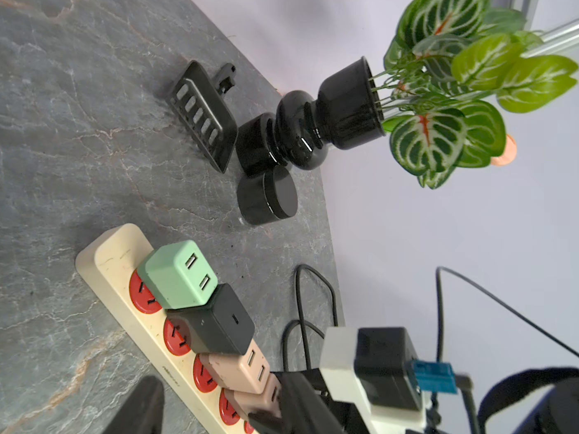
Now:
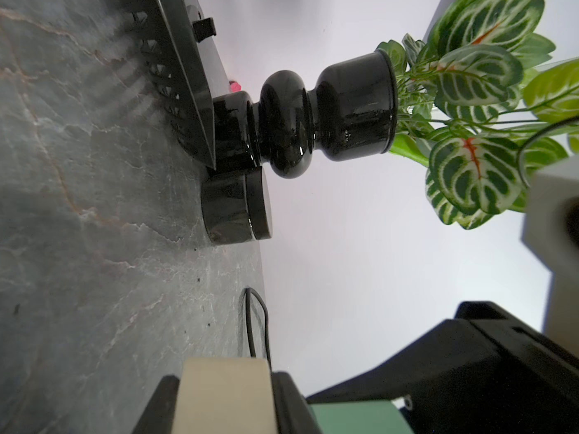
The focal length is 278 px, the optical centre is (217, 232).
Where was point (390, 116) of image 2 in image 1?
[370, 109]
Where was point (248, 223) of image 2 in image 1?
[268, 206]
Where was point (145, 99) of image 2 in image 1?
[186, 141]
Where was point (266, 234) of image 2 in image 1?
[283, 214]
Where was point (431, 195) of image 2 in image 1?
[403, 165]
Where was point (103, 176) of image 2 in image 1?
[158, 186]
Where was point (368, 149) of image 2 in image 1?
[368, 136]
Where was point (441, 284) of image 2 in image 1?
[565, 263]
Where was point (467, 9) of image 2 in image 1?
[419, 11]
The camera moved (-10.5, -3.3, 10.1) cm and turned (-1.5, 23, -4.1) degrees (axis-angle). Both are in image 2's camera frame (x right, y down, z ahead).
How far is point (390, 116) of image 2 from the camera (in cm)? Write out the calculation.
In image 1: (370, 109)
Lens distortion: small, but non-square pixels can throw off triangulation
Depth: about 24.3 cm
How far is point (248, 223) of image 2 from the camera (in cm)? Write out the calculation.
In image 1: (268, 206)
Lens distortion: small
Without the rotation = (268, 206) rotated by (1.5, -23, 4.1) degrees = (157, 198)
Parallax in x = 157 - 248 = -91 px
Pixels from centre = 157 - 217 = -60 px
Depth = (focal length * move right - pixels from centre * move ahead) / parallax = (278 * (-10.5) - (-60) * 10.1) / (-91) = (-2919 - (-606)) / (-91) = -2313 / (-91) = 25.4 cm
